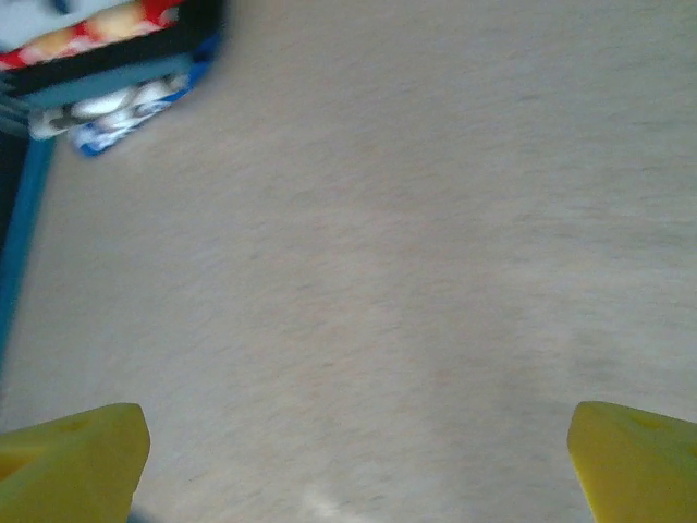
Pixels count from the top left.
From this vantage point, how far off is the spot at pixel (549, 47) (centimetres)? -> 32.4 centimetres
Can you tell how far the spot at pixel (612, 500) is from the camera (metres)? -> 0.080 metres
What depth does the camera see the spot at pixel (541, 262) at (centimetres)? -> 29.9 centimetres
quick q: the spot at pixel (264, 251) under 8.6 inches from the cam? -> no
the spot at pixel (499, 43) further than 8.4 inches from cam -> yes
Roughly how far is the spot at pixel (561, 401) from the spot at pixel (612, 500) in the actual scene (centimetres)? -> 22.2 centimetres
